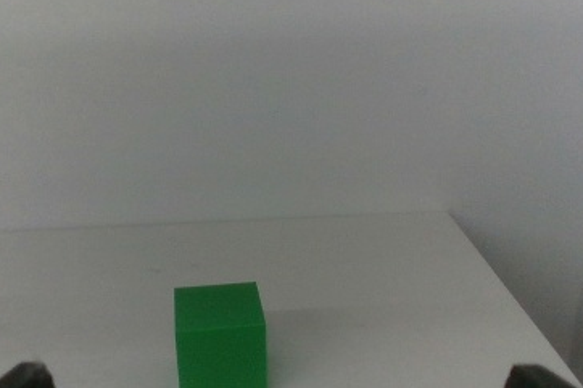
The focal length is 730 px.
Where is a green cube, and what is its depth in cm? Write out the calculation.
Pixel: (219, 316)
Edge pixels: (176, 347), (264, 340)
Size in the image = √((264 - 176)² + (347 - 340)²) = 88 px
True size ≈ 4.8 cm
Depth = focal length · true size / size in the image = 730 · 4.8 / 88 = 39.8 cm
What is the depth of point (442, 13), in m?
0.594
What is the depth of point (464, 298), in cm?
51.3
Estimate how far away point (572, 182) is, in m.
0.656
